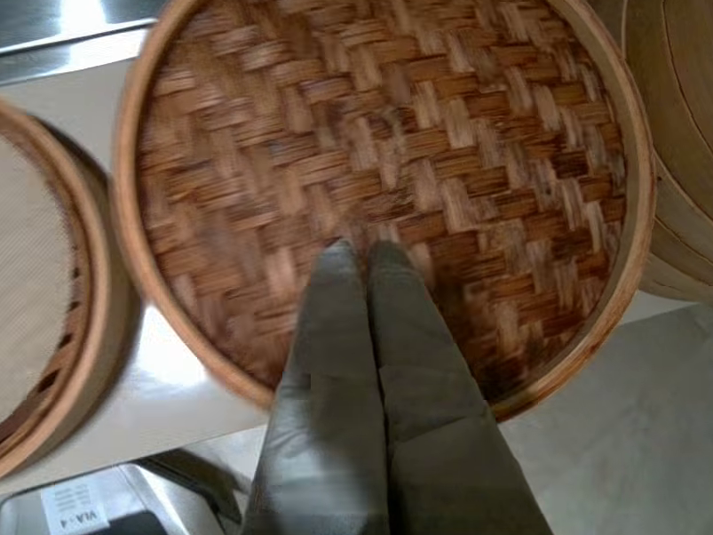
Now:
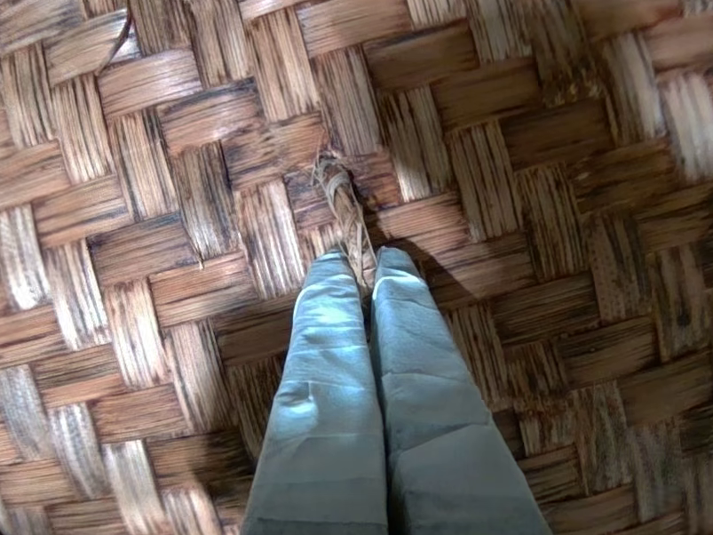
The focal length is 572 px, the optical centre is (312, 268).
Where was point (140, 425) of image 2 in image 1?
[297, 272]
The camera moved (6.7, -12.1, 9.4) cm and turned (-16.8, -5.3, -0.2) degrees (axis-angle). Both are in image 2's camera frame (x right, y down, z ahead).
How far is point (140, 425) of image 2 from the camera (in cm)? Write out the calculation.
Match in image 1: (297, 272)
Lens distortion: small
With the camera's turn undone = (297, 272) rotated by (16.8, 5.3, 0.2) degrees = (351, 99)
Parallax in y = 99 - 425 = -326 px
Pixels from centre = 99 - 268 = -169 px
Depth = (focal length * move down - pixels from centre * move ahead) / parallax = (572 * (-12.1) - (-169) * 9.4) / (-326) = (-6921.2 - (-1588.6)) / (-326) = -5332.6 / (-326) = 16.4 cm
